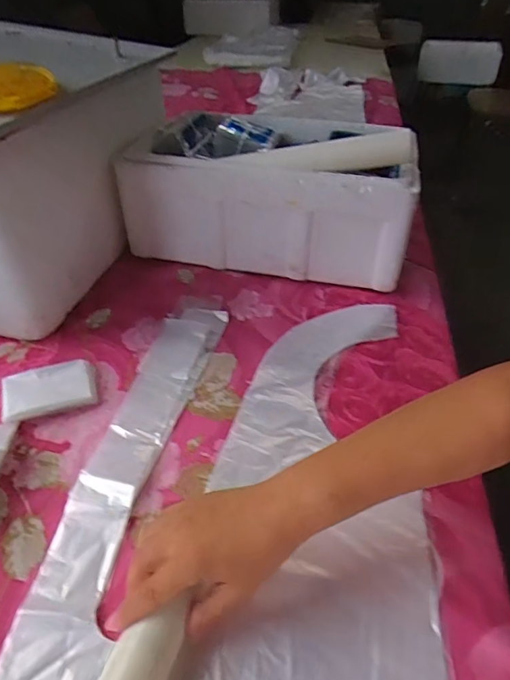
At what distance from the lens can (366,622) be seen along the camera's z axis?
0.348 metres

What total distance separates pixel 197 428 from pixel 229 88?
1266 mm

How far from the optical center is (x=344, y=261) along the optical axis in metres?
0.625

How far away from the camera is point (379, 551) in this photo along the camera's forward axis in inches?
15.15

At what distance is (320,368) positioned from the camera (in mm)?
535

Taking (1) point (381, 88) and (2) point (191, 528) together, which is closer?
(2) point (191, 528)

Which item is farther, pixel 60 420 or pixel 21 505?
pixel 60 420

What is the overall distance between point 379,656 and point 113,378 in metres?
0.359

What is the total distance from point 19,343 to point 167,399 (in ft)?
0.673

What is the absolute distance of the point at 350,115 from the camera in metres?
1.301

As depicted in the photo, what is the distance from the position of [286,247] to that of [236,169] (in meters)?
0.121

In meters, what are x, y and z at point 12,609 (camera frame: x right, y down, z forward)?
(-0.180, 0.200, 0.357)

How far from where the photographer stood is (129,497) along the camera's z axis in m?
0.410

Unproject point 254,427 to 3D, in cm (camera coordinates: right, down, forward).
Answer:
(0.0, 8.8, 47.4)

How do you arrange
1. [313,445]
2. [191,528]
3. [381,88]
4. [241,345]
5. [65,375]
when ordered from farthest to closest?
[381,88] > [241,345] > [65,375] > [313,445] > [191,528]

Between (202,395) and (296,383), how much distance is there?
104 mm

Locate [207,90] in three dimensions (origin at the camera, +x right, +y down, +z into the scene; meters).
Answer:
(-0.142, -0.751, 1.389)

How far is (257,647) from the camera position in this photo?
1.105 ft

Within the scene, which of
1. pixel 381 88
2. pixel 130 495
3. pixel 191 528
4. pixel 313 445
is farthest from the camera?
pixel 381 88

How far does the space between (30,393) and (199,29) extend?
2032 mm

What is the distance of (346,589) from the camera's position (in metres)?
0.366

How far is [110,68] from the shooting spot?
0.657 metres

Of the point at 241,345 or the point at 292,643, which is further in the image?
the point at 241,345
